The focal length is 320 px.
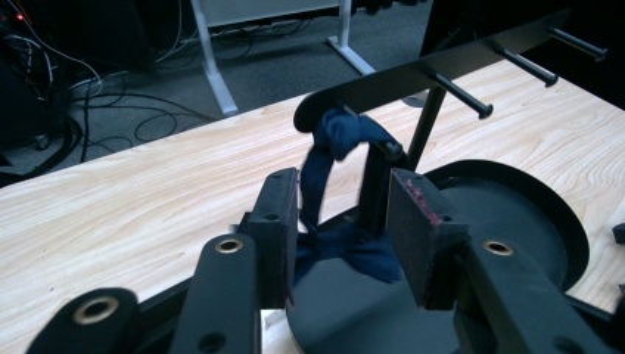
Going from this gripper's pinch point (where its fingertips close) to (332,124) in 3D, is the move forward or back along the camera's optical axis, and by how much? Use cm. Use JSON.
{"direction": "forward", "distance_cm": 3.6}

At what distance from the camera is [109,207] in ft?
1.132

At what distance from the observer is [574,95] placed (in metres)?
0.491

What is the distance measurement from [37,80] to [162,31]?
0.599 meters

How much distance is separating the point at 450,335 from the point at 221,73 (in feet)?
5.291

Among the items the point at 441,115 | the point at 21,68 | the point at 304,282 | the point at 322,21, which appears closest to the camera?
the point at 304,282

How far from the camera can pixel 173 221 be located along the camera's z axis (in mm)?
335

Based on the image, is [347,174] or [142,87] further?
[142,87]

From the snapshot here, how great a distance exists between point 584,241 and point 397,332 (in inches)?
7.74

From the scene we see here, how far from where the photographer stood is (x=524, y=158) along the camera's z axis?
1.314ft

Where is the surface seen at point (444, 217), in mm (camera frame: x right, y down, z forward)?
(31, 9, 74)

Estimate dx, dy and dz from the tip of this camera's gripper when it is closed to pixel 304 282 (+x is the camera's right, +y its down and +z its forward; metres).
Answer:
(-0.017, 0.088, 0.179)

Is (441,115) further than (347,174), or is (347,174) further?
(441,115)

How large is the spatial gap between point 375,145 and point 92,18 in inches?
63.77

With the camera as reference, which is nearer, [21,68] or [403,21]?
[21,68]

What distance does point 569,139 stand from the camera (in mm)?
425

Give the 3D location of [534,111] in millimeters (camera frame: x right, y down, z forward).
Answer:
(323, -96, 463)

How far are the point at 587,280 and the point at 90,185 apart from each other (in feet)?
1.720

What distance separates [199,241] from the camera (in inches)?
12.64

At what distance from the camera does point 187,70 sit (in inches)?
64.38

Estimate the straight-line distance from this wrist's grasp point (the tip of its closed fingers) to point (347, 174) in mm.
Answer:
269

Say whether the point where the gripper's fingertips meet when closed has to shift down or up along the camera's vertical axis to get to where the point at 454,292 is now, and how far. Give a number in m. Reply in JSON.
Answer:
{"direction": "down", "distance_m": 0.020}

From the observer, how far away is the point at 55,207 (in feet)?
1.128

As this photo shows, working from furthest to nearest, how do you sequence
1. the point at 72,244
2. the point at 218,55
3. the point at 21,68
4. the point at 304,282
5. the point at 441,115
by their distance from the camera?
1. the point at 218,55
2. the point at 21,68
3. the point at 441,115
4. the point at 72,244
5. the point at 304,282

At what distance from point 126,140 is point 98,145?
10.6 cm

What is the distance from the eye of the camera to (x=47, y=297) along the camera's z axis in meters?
0.282

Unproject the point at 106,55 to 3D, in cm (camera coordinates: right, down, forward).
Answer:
(-92.3, -54.7, 142.3)
